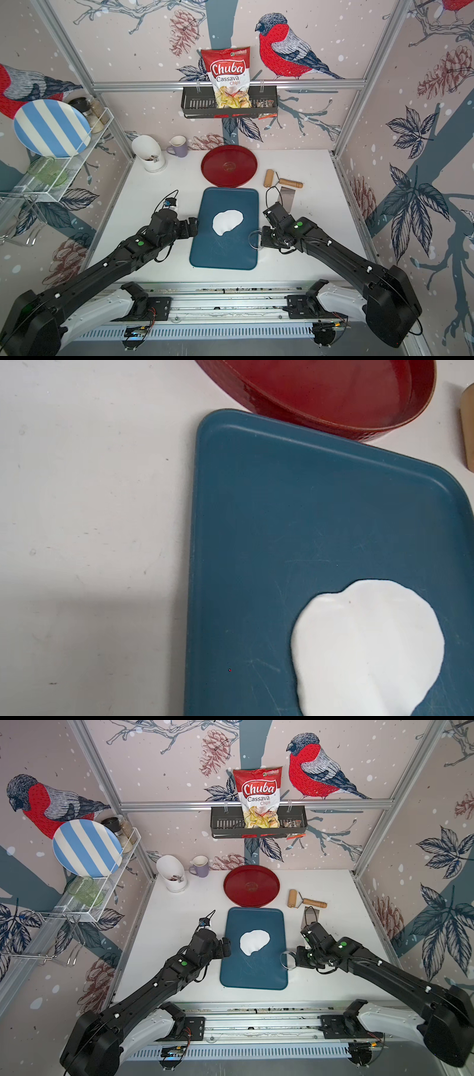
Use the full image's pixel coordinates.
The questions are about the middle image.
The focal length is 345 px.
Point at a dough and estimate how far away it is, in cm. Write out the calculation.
Position in the image: (366, 661)
Edge pixels: (299, 613), (414, 709)
Span in the image = √((414 - 299)² + (709 - 613)²) = 150 px
Physical span ≈ 10.1 cm
Depth = focal length × physical span / span in the image = 345 × 10.1 / 150 = 23.2 cm
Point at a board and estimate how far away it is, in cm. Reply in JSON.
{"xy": [250, 527], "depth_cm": 25.0}
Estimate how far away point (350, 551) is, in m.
0.272
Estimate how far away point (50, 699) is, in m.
0.181
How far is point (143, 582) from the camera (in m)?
0.217
